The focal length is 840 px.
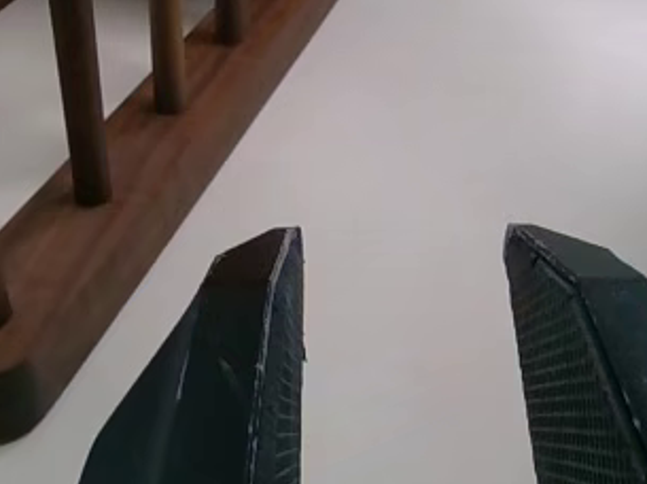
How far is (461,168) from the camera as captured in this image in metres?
0.23

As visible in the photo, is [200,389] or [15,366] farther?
[15,366]

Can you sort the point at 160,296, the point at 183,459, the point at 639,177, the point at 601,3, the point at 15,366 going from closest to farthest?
the point at 183,459
the point at 15,366
the point at 160,296
the point at 639,177
the point at 601,3

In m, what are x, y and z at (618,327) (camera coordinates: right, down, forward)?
(0.025, 0.007, 0.073)

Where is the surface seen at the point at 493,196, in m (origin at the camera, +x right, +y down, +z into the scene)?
(0.045, -0.012, 0.226)

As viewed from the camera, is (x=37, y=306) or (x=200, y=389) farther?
(x=37, y=306)

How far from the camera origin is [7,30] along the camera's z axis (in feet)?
0.87

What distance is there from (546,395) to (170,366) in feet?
0.12

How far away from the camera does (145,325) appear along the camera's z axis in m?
0.18

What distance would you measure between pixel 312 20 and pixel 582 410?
0.22 m

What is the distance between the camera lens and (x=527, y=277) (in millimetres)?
93

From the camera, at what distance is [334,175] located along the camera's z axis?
0.742 feet

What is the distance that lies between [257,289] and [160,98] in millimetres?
134

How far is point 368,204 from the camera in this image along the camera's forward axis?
0.22 meters

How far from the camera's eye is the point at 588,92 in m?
0.27

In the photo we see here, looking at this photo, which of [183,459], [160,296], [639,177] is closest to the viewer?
[183,459]

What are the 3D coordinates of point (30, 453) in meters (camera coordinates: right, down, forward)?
(-0.054, 0.039, 0.159)

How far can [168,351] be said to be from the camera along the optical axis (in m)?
0.08

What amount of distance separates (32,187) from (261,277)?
148 mm

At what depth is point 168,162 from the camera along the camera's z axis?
0.20 metres

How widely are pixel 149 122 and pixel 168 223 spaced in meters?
0.03

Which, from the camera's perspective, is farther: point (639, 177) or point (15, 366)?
point (639, 177)

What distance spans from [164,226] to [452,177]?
8.1cm
